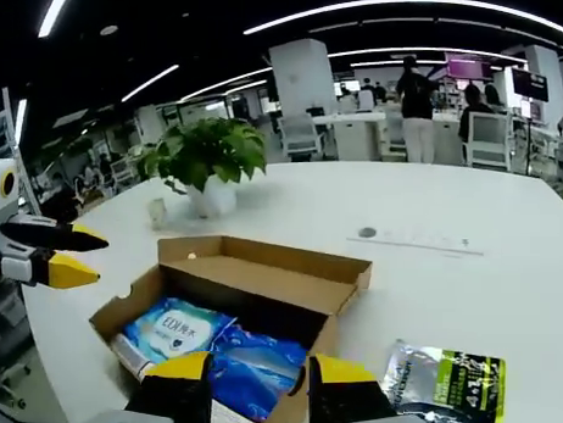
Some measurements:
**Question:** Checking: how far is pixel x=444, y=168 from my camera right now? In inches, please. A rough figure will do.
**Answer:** Estimated at 33 inches.

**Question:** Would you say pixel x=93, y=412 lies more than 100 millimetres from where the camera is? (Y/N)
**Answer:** Y

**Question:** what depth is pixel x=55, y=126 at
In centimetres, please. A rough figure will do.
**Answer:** Around 398 centimetres.

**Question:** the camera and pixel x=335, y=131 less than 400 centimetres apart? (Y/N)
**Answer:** Y

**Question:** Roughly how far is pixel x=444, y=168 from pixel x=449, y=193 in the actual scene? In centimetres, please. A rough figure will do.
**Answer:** Straight line: 26 centimetres.

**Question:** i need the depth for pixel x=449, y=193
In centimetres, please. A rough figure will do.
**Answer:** Roughly 64 centimetres from the viewpoint.

